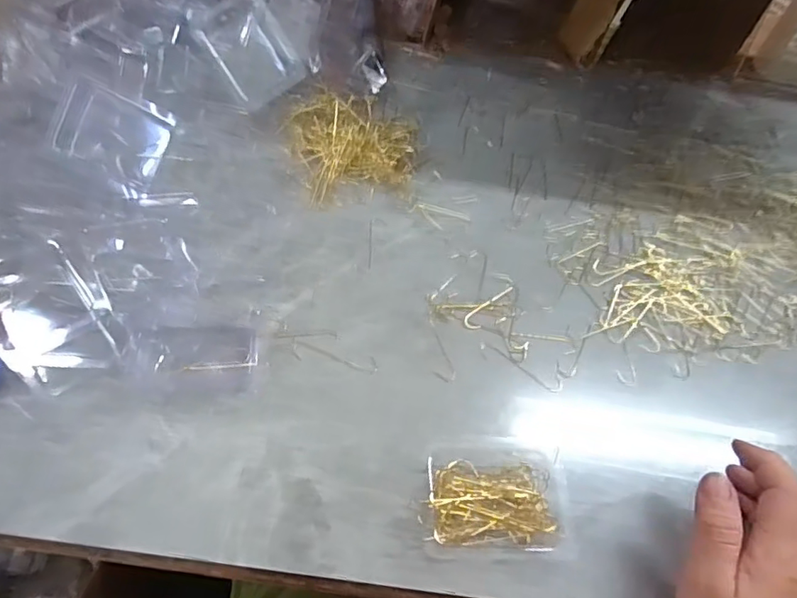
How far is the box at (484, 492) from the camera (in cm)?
33.5
